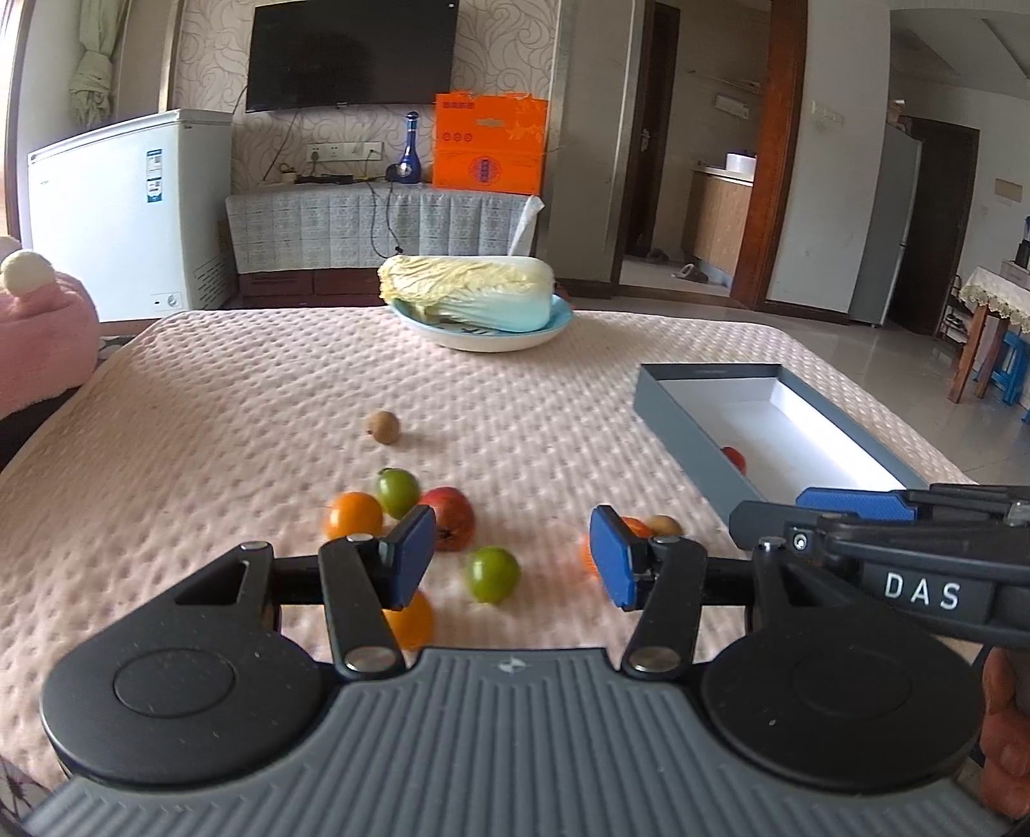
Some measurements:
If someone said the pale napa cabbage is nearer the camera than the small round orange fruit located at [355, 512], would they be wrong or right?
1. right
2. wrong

2

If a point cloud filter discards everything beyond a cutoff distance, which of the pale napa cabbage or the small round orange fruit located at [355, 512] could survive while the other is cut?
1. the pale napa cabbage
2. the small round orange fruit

2

